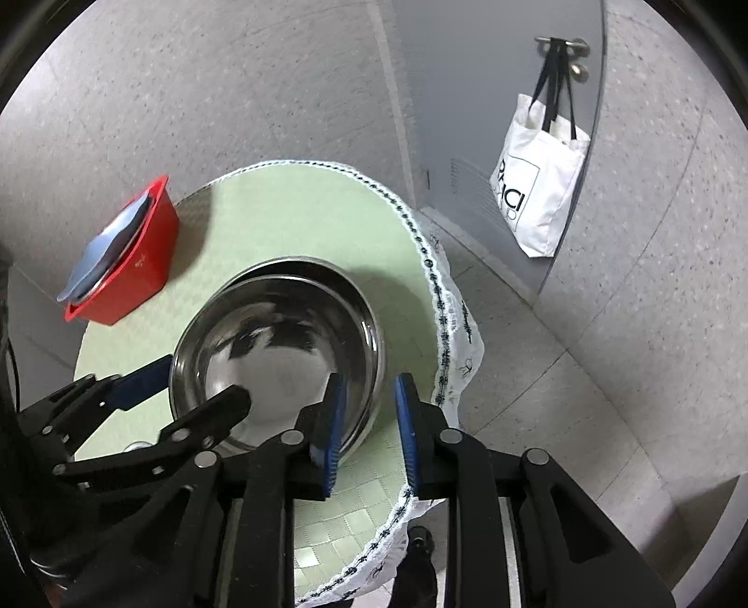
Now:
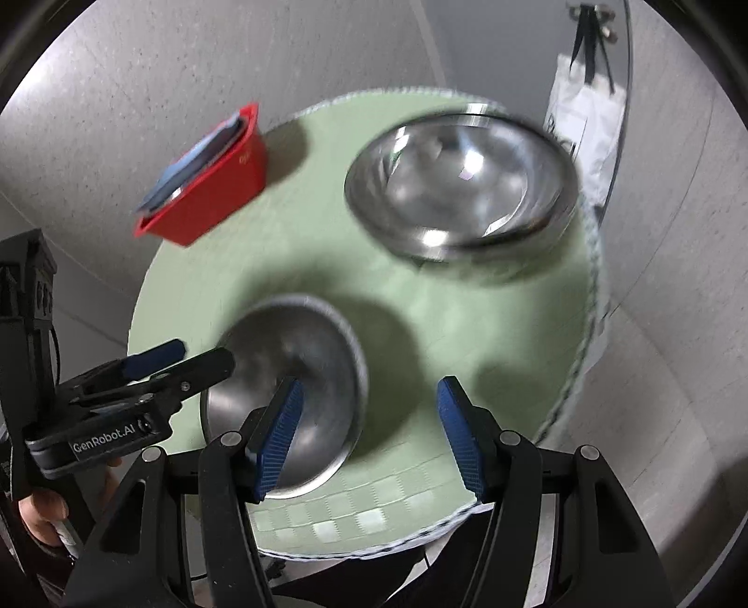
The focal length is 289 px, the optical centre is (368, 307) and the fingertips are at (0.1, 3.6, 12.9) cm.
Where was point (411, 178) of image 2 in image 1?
[227, 366]
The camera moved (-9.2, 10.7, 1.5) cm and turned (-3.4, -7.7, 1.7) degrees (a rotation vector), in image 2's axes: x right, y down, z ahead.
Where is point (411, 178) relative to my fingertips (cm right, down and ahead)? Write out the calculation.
Match in image 1: (227, 366)
Lens distortion: too large to triangulate
Depth by eye ≈ 16.4 cm
Right of the camera ≈ 2.6 cm
Down from the camera ≈ -7.9 cm
Offset = (right, down, depth) - fingertips = (2.6, -7.9, 16.4) - (0.1, 3.6, 12.9) = (2.5, -11.5, 3.5) cm
If I closed now, would that point be between the fingertips? no
